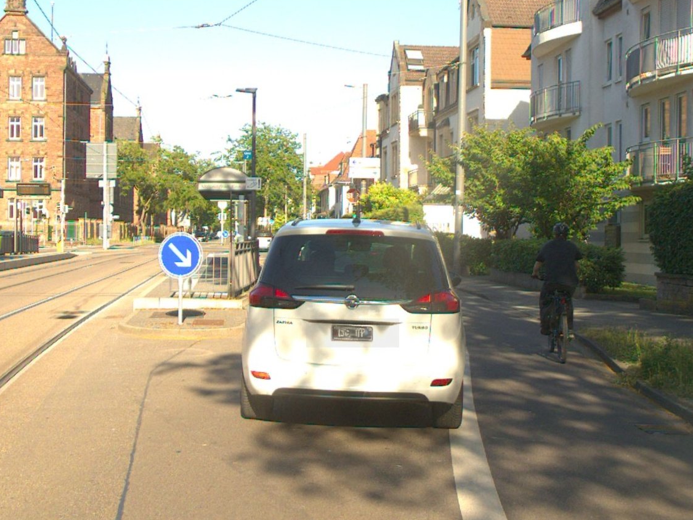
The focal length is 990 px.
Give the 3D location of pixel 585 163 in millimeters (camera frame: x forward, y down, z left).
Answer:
(28882, -2653, -6856)

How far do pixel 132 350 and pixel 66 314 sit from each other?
586cm

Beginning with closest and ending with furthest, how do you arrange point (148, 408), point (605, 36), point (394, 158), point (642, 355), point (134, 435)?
point (134, 435) < point (148, 408) < point (642, 355) < point (605, 36) < point (394, 158)

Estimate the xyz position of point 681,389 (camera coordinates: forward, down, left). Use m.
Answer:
(9.96, 1.20, -3.28)

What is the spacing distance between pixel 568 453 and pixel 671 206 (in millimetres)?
12383

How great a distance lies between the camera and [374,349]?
7.51m

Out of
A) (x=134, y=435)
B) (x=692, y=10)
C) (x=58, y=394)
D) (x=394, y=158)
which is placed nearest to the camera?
(x=134, y=435)

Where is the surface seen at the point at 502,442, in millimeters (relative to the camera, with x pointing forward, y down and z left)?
(7699, 1322, -1186)

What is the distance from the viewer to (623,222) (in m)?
31.9

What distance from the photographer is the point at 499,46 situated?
49921 millimetres

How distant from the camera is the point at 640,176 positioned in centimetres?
2804

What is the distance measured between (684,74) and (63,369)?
20734mm

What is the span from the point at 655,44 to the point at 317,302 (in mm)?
22748

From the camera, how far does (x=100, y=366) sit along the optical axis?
11.2 metres

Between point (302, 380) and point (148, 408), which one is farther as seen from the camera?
point (148, 408)

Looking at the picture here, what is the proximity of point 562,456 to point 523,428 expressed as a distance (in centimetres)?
122

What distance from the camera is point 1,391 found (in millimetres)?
9387

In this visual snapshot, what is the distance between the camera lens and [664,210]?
18968 millimetres

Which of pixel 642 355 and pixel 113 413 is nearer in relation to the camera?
pixel 113 413

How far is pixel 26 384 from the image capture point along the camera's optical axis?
32.2ft

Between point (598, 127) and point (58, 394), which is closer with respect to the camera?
point (58, 394)

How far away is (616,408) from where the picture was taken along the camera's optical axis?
374 inches

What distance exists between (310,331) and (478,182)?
27839mm
